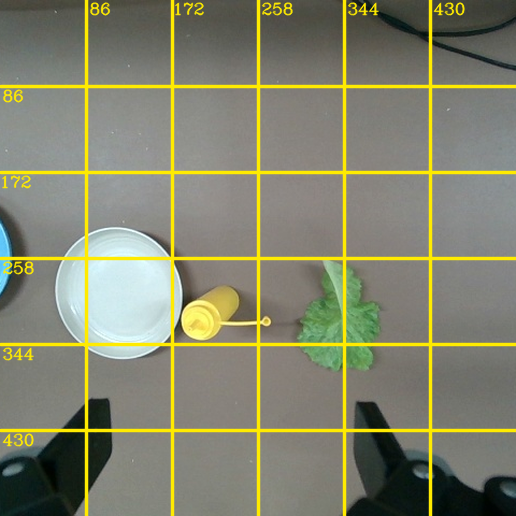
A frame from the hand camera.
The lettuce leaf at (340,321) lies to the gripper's right.
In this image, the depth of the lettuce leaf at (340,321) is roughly 59.0 centimeters.
